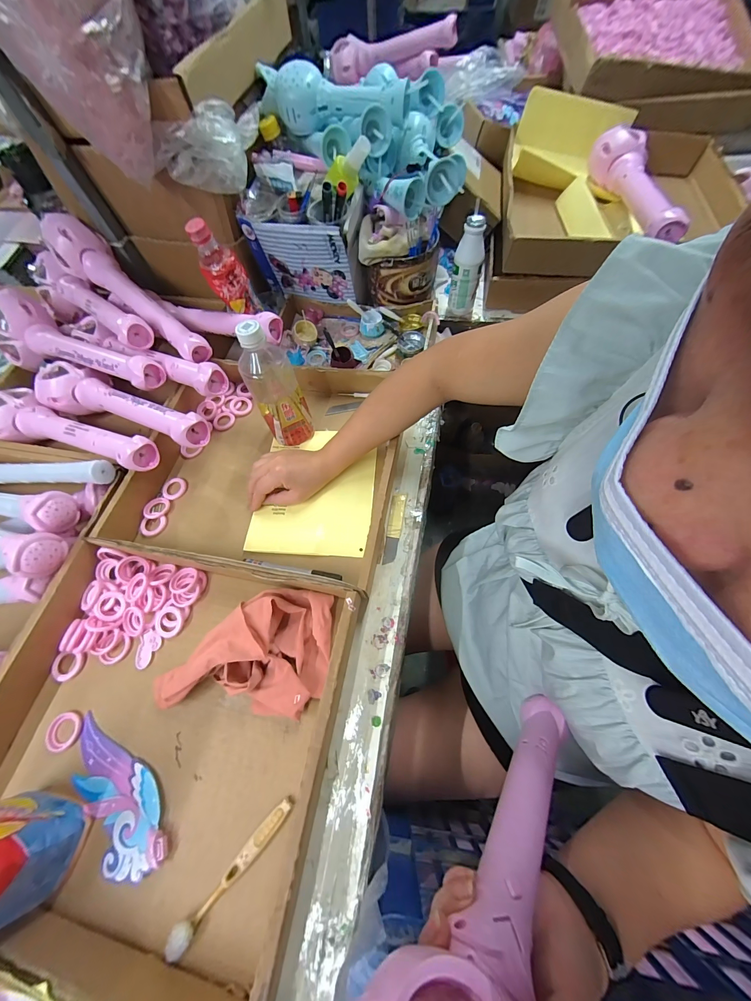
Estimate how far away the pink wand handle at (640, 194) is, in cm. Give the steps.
Endpoints: (615, 126), (675, 243)
True size: about 22.3 cm
Size in the image = sqrt((675 - 615)^2 + (243 - 126)^2) = 131 px
Focal length: about 320 px
Distance = focal length * true size / size in the image = 320 * 22.3 / 131 = 54.5 cm
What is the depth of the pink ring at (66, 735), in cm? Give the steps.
Endpoints: (63, 712), (63, 752)
True size: about 4.6 cm
Size in the image = 752 - 712 = 40 px
Distance = focal length * true size / size in the image = 320 * 4.6 / 40 = 36.8 cm
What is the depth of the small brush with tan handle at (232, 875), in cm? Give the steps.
Endpoints: (289, 795), (164, 960)
True size: about 19.5 cm
Size in the image = sqrt((289 - 164)^2 + (960 - 795)^2) = 207 px
Distance = focal length * true size / size in the image = 320 * 19.5 / 207 = 30.1 cm
